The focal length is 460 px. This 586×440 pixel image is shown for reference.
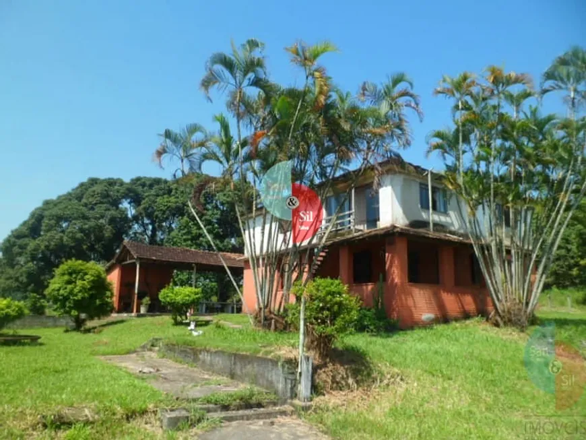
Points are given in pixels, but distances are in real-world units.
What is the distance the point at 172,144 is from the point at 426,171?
9.17 metres

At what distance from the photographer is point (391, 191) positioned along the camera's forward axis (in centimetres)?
1633

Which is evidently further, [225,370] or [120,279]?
[120,279]

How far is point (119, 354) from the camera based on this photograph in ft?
38.3

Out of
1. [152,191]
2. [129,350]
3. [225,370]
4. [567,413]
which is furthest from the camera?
[152,191]

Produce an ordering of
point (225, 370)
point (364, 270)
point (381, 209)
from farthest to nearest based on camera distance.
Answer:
point (364, 270), point (381, 209), point (225, 370)

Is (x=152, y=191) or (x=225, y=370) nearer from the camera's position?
(x=225, y=370)

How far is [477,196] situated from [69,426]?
13323 millimetres

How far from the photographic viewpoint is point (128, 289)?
26953 mm

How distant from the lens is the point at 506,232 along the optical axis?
20641 mm

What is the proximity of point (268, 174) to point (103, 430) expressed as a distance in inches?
341

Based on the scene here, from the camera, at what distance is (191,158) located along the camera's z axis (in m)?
14.5

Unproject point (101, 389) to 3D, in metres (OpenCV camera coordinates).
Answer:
(-2.78, 2.45, 6.75)

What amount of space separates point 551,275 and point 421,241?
1937cm

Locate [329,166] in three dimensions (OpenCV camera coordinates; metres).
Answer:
(1.12, -1.63, 14.23)

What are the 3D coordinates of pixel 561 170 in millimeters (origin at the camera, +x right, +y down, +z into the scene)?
(8602, -1576, 14898)

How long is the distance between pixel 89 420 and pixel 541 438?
5.62 metres

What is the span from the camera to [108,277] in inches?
1085

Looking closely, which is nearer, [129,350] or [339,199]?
[129,350]

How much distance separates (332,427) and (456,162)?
38.8 feet

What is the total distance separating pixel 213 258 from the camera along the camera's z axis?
27484 millimetres

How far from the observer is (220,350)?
905 cm

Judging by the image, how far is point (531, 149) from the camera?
571 inches
